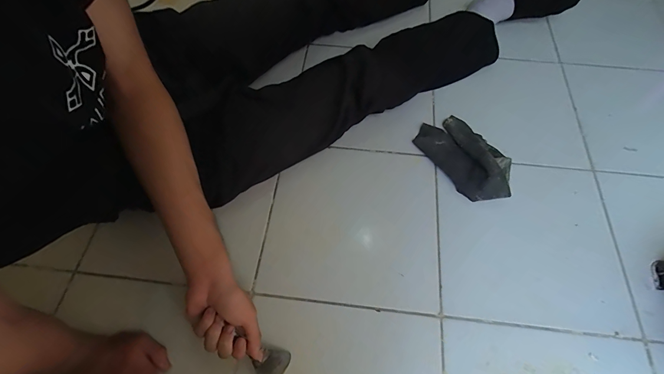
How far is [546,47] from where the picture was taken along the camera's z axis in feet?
2.571

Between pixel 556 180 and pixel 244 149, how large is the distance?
56.6 cm

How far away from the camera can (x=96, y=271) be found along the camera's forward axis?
56.3 cm

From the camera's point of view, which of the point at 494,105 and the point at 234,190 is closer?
the point at 234,190

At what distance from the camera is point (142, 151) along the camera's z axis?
0.398m

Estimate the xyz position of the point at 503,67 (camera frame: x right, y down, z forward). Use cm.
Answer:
(42.0, -29.2, 81.8)

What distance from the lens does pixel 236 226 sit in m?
0.652

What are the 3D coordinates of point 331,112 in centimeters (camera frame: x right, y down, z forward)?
(-0.1, -14.1, 63.8)

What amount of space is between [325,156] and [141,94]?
359 mm

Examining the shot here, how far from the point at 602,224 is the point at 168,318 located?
76.6cm

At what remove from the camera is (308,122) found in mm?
632

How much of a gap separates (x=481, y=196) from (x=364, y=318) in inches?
11.49

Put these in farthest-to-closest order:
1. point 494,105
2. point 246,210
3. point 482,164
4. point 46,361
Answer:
point 494,105, point 246,210, point 482,164, point 46,361

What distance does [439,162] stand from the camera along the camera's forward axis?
2.117ft

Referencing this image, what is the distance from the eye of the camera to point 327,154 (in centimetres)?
67.4

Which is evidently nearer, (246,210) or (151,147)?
(151,147)

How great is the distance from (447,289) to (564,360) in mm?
182

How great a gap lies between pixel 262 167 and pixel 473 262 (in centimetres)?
39.9

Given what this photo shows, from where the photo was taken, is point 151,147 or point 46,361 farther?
point 151,147

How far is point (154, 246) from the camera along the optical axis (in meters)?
0.606

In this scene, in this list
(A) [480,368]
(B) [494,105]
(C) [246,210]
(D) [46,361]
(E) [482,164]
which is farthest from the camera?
(B) [494,105]

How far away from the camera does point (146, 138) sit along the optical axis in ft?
1.289

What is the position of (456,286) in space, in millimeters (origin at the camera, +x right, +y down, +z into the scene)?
(203, 162, 546)
